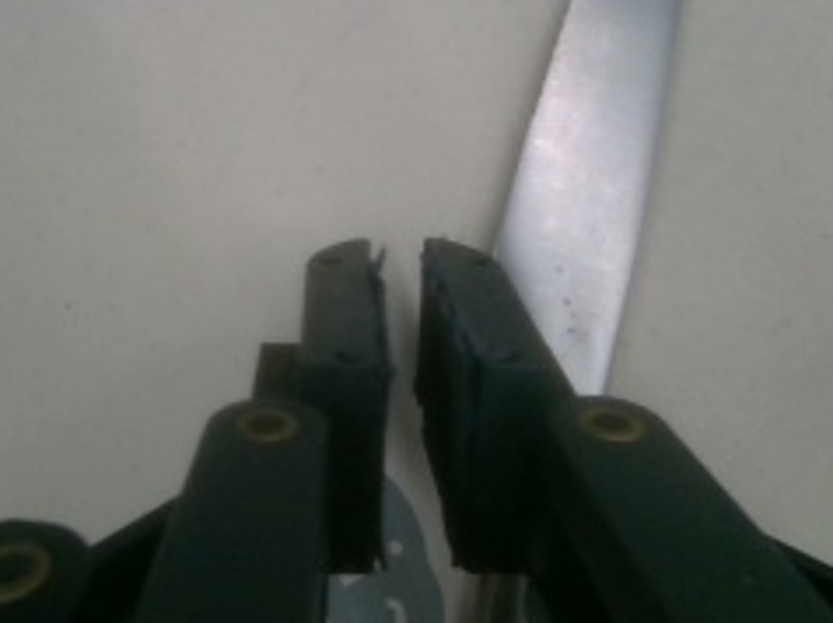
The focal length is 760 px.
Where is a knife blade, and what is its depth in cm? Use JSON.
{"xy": [572, 208], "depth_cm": 12.0}
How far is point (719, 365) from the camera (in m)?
0.114
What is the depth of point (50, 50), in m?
0.130
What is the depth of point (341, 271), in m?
0.090
